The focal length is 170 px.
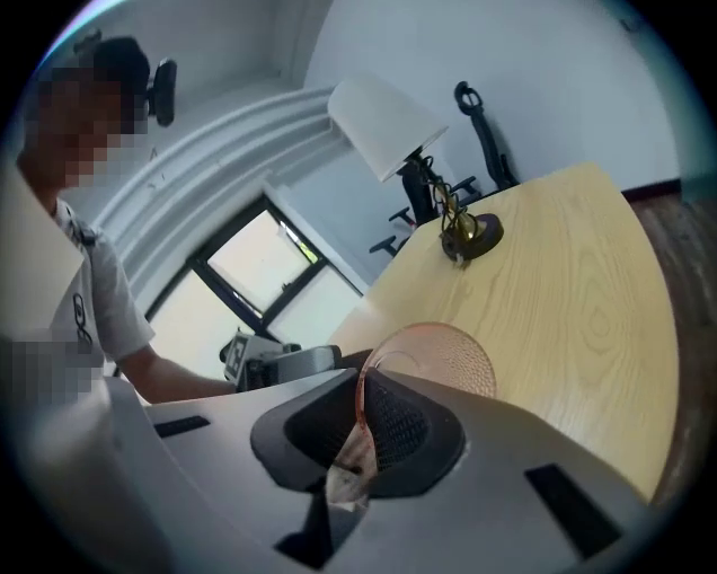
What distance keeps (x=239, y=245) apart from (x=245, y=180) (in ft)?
1.964

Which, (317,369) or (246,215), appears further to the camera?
(246,215)

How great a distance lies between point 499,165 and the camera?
61.5 centimetres

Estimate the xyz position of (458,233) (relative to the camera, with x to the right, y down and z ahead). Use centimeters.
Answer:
(18.3, -9.7, 28.0)

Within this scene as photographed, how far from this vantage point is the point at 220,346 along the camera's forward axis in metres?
1.259

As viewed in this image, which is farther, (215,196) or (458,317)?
(215,196)

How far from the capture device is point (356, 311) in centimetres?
50.1

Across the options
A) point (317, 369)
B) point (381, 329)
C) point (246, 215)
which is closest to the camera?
point (317, 369)

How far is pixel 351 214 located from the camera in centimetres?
152.4

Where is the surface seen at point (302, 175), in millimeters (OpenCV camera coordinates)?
(-514, -1023, 1359)

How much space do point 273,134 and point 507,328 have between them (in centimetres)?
190.6

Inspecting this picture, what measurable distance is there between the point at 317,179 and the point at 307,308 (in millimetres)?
1221

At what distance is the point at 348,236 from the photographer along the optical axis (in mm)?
1499

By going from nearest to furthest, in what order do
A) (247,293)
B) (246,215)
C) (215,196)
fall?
(215,196)
(246,215)
(247,293)

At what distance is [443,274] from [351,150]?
194.0cm

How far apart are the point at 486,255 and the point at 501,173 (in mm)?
850

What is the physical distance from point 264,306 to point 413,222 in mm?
1724

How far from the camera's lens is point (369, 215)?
1.596 meters

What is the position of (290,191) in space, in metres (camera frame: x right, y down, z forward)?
(-0.577, -0.808, 1.272)

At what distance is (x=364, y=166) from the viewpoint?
1.606 m

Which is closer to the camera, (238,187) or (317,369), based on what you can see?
(317,369)

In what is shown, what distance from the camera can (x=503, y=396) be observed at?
0.110 m

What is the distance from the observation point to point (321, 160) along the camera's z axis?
4.724ft
